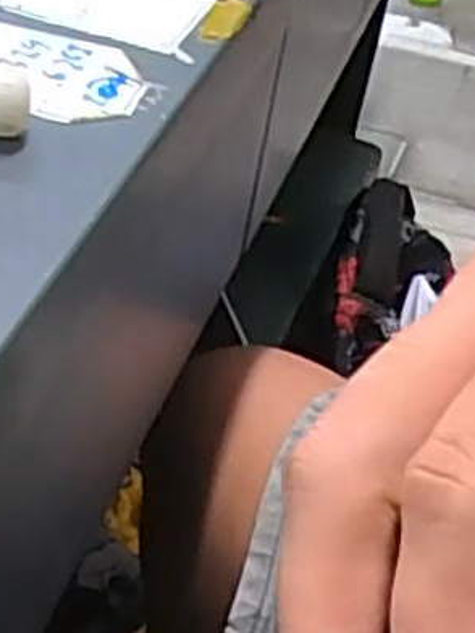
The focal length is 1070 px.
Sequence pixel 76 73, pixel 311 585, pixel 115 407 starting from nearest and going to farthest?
1. pixel 311 585
2. pixel 76 73
3. pixel 115 407

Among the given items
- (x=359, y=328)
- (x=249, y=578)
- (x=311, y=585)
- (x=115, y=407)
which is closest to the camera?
(x=311, y=585)

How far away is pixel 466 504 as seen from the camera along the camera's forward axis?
0.154 meters

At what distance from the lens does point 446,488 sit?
156 mm

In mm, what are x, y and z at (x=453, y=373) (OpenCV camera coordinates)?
(34, 9, 173)

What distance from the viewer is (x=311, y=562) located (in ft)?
0.547

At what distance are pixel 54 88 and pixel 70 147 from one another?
2.7 cm

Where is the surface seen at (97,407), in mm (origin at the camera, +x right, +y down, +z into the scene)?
(-69, 45, 528)

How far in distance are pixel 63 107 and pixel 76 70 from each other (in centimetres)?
1.7

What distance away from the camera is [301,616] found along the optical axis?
0.165 meters

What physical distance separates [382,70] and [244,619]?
4.935 feet

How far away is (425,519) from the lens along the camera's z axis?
0.158 meters

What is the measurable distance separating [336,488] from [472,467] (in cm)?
2.3

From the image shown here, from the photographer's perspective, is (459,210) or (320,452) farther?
(459,210)

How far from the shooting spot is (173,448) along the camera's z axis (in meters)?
0.581

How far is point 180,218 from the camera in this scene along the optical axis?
608 millimetres

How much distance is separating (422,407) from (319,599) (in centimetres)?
3.4

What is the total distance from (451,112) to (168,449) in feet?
4.446

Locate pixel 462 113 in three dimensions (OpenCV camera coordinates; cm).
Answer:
(36.2, -32.6, 182.4)

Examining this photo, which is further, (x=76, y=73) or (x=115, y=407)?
(x=115, y=407)

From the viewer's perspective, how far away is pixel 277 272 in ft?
3.052

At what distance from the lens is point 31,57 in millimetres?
277

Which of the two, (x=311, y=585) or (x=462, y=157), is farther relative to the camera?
(x=462, y=157)
